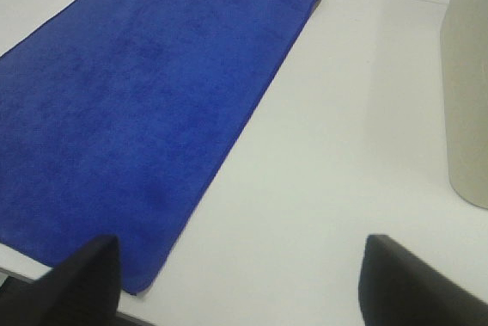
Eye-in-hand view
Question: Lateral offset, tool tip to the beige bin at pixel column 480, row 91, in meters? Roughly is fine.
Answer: Around 0.22 meters right.

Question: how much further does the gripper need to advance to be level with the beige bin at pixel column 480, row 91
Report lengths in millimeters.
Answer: About 269 millimeters, forward only.

